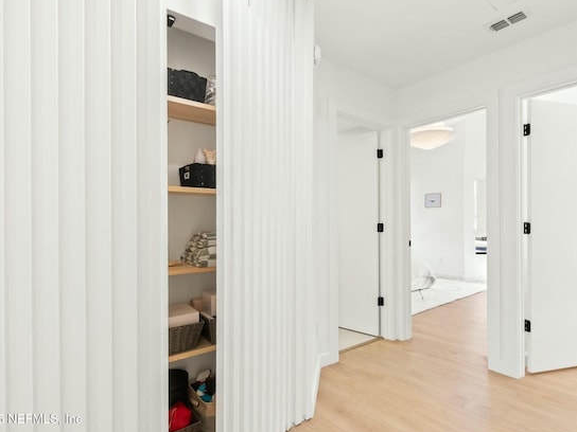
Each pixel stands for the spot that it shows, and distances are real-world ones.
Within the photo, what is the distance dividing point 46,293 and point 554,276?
323 centimetres

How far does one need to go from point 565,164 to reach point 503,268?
1.01 m

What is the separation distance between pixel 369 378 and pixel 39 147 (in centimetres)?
243

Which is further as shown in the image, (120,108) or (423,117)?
(423,117)

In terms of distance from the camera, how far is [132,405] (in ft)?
3.83

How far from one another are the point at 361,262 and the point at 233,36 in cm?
261

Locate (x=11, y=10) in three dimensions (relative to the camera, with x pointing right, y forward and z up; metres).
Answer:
(-0.80, 0.96, 0.60)

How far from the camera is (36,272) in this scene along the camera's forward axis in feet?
3.31

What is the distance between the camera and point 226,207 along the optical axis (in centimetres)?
141

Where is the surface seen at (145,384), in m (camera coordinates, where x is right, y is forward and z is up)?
(-0.52, 1.21, -0.62)

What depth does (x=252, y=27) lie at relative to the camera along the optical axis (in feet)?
4.93

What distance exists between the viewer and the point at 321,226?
2656 millimetres

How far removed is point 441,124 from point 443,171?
132 cm

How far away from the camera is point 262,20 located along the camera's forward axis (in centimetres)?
156

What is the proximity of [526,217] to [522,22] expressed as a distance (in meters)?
1.41

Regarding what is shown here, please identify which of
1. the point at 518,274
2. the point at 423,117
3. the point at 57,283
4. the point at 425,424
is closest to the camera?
the point at 57,283

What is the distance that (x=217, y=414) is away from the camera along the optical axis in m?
1.40

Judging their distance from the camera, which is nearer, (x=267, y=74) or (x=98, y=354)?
(x=98, y=354)

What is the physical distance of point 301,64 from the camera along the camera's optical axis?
6.14ft

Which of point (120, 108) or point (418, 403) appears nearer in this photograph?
point (120, 108)

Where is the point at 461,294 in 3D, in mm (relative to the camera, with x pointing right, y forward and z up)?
(2754, 4931, -1251)

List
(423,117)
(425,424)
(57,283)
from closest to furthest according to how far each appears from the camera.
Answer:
(57,283) < (425,424) < (423,117)

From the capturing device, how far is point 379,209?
3.30 meters
